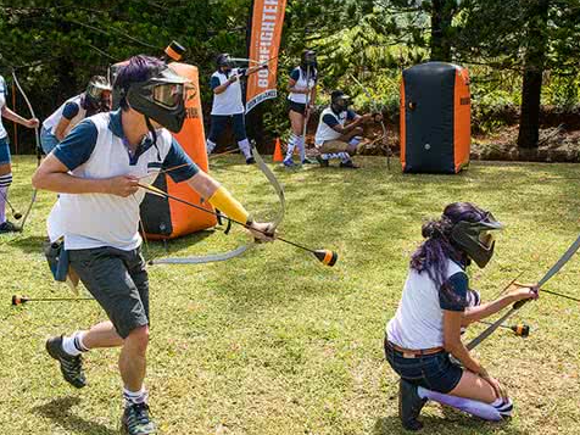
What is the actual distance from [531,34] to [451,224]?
35.5 ft

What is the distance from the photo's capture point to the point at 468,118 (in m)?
11.3

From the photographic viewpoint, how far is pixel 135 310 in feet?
11.0

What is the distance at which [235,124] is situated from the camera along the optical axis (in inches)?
487

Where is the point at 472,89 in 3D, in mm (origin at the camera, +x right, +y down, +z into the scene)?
(4182, -2943, 16601)

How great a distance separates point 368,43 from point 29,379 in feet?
39.1

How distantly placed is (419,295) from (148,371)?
1.77 meters

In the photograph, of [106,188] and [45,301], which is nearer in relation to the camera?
[106,188]

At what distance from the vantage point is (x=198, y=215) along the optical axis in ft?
23.8

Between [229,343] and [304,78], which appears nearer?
[229,343]

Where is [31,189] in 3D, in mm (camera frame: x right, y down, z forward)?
(-3965, -430, 10683)

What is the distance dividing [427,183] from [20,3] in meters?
10.5

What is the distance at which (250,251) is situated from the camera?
271 inches

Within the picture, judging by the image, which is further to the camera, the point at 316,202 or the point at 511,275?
the point at 316,202

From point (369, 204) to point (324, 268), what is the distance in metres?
2.84

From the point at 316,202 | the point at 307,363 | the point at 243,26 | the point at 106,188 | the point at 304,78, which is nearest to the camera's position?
the point at 106,188

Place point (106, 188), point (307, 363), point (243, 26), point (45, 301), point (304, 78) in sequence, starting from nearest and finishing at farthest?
point (106, 188), point (307, 363), point (45, 301), point (304, 78), point (243, 26)

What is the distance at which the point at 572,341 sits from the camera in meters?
4.71

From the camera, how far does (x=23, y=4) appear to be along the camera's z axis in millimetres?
15606

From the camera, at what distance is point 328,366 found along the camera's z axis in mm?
4367

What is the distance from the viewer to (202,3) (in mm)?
14620

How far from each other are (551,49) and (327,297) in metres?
9.75

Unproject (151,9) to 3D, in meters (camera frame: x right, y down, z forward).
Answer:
(-3.01, -4.54, 15.35)
